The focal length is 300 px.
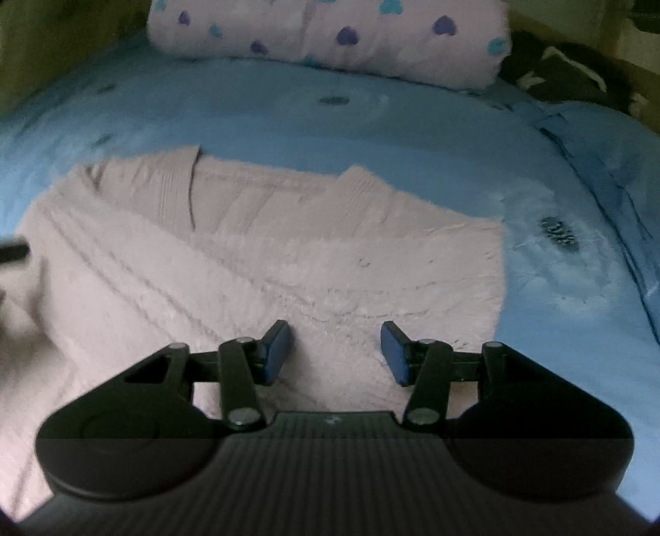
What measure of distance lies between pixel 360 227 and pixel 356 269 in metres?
0.047

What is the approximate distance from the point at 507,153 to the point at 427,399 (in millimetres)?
417

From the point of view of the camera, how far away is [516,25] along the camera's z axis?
73.3 cm

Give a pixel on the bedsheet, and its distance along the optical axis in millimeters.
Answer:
(557, 289), 209 millimeters

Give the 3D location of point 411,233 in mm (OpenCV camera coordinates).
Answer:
(57, -15, 221)

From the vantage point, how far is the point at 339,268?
0.194 metres

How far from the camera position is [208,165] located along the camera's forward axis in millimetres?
279

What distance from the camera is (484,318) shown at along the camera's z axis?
165 mm

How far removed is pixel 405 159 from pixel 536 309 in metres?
0.207

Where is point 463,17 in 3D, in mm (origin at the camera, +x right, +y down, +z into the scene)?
(233, -424, 390)

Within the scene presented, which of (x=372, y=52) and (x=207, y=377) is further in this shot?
(x=372, y=52)

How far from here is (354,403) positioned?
135 millimetres

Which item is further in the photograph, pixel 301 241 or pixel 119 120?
pixel 119 120

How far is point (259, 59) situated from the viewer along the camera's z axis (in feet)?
1.871

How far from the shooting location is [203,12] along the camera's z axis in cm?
48.8

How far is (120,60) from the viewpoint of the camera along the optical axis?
735 mm

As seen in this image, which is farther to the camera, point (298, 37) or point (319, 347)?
point (298, 37)

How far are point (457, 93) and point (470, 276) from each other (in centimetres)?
51.9
